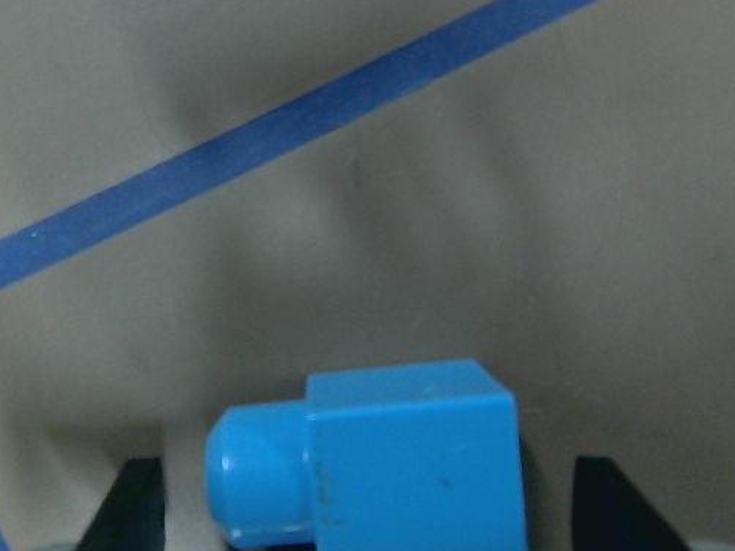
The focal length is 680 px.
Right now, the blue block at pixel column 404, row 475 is 4 centimeters from the gripper tips.
